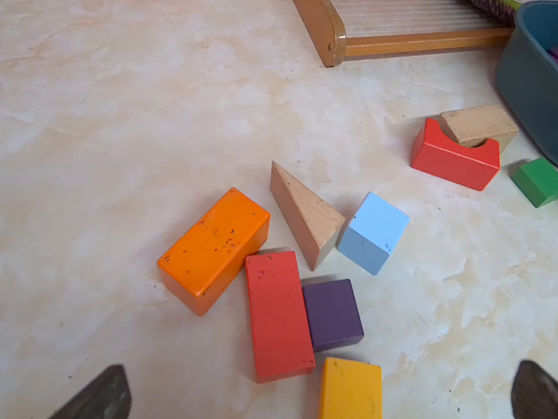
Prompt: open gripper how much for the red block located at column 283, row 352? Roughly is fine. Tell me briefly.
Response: That'd be about 0.03 m.

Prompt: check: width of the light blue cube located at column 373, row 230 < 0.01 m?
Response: nope

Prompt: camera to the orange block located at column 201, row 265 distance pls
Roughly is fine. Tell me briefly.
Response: Looks like 0.20 m.

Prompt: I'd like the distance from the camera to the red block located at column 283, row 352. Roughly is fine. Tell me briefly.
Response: 0.19 m or so.

